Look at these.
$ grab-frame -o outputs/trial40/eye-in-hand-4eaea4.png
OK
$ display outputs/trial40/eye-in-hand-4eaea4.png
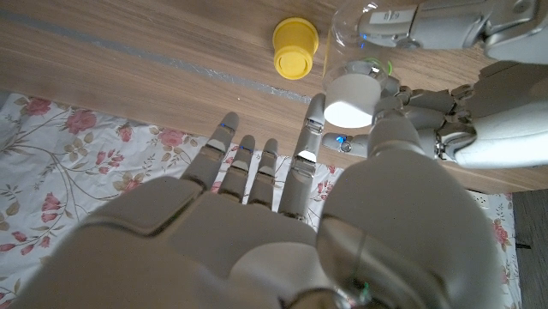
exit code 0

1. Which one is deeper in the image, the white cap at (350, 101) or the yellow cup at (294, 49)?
yellow cup
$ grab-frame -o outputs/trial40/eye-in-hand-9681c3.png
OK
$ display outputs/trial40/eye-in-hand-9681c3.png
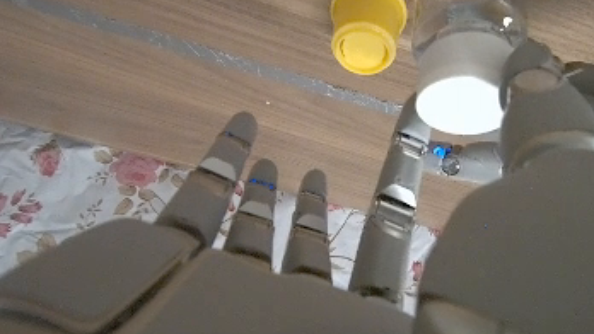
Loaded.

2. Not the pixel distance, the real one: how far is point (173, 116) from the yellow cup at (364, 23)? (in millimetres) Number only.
281
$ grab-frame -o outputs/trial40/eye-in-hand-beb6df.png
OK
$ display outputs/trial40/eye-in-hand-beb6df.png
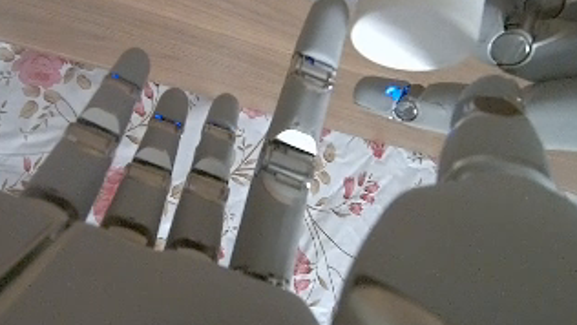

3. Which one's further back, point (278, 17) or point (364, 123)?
point (364, 123)
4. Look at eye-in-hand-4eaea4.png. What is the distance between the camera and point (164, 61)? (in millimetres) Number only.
283
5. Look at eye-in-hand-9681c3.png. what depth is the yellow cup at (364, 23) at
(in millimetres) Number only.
239
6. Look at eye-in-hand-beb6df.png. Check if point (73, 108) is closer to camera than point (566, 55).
no
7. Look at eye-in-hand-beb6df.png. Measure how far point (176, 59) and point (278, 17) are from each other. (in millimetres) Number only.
148
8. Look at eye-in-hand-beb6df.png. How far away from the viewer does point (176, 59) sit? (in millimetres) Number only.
438
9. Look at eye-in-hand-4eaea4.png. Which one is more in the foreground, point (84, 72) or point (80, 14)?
point (80, 14)
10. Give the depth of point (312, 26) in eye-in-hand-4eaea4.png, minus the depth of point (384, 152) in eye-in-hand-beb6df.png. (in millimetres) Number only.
-409
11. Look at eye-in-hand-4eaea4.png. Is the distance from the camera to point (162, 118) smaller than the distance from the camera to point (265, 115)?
no
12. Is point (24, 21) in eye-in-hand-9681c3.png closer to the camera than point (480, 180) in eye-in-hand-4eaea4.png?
yes
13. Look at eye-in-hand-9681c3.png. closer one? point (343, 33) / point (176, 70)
point (343, 33)
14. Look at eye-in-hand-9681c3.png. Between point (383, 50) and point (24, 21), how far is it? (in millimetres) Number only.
308
